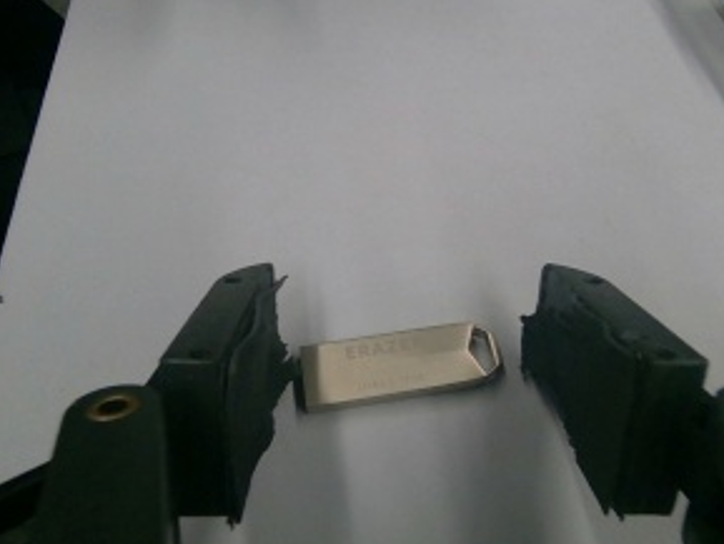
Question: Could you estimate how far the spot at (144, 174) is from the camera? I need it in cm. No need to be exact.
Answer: 13 centimetres.

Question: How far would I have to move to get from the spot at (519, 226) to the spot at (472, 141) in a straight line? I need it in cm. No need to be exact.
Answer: 3 centimetres.

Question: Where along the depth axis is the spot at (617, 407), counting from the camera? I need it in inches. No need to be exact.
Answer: 3 inches.

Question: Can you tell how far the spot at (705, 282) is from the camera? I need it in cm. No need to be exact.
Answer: 12 centimetres.

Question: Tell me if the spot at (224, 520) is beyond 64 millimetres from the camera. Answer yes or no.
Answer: Yes.

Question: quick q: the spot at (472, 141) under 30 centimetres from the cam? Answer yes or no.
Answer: Yes.

